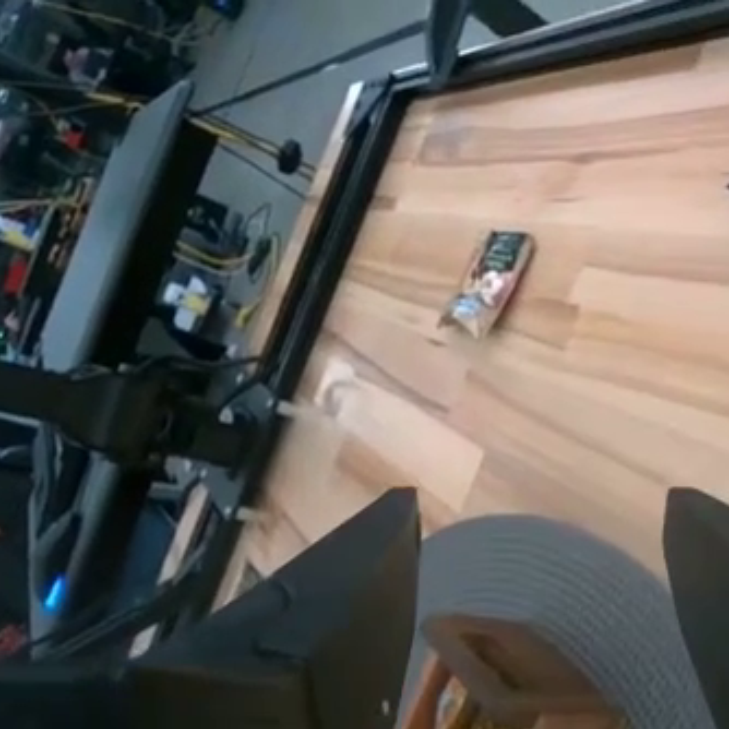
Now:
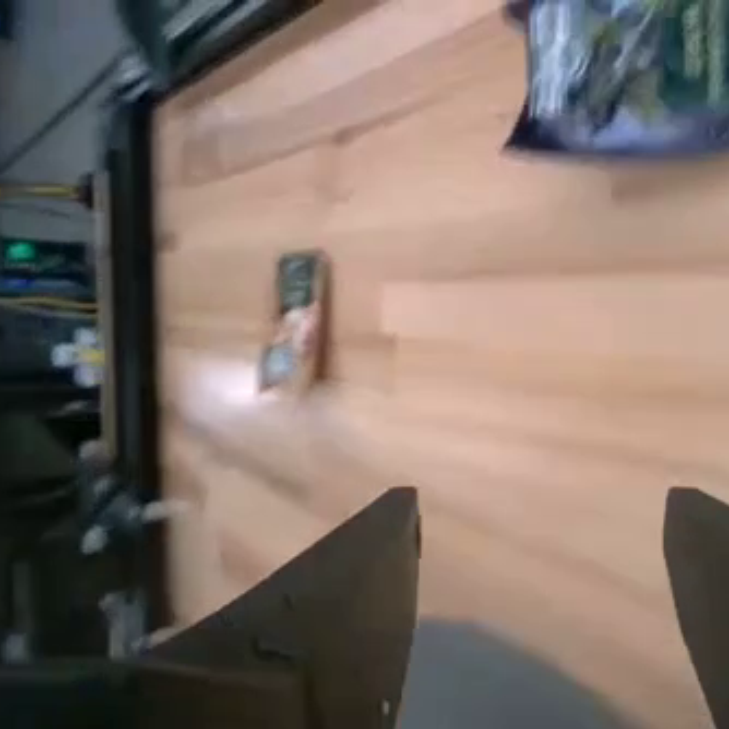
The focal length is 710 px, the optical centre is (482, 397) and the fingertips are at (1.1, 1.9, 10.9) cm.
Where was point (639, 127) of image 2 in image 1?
out of view
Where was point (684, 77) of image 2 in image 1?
out of view
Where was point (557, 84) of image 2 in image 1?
out of view
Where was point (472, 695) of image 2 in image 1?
[552, 576]
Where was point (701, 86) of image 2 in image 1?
out of view
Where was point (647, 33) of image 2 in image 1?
out of view
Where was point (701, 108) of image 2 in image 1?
out of view
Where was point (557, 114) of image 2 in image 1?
out of view
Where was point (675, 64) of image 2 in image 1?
out of view
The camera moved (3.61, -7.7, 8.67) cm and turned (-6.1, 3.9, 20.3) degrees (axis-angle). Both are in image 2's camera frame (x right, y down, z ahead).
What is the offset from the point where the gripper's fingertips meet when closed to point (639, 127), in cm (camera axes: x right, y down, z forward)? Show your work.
Same point in image 1: out of view, so can't triangulate
Estimated depth ≈ 18.8 cm
Right of the camera = (x − centre x) × depth / focal length = (639 − 482) × 18.8 / 710 = 4.2 cm
Down from the camera = (y − centre y) × depth / focal length = (127 − 397) × 18.8 / 710 = -7.1 cm
Offset = (right, down, depth) − fingertips = (4.2, -7.1, 18.8) − (1.1, 1.9, 10.9) = (3.1, -9.0, 7.9) cm
Would closing now pinch that exact spot? no
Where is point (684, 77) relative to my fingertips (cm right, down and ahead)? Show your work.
Same point in image 1: out of view, so can't triangulate
Estimated depth ≈ 18.2 cm
Right of the camera = (x − centre x) × depth / focal length = (684 − 482) × 18.2 / 710 = 5.2 cm
Down from the camera = (y − centre y) × depth / focal length = (77 − 397) × 18.2 / 710 = -8.2 cm
Offset = (right, down, depth) − fingertips = (5.2, -8.2, 18.2) − (1.1, 1.9, 10.9) = (4.1, -10.1, 7.3) cm
Would closing now pinch that exact spot? no
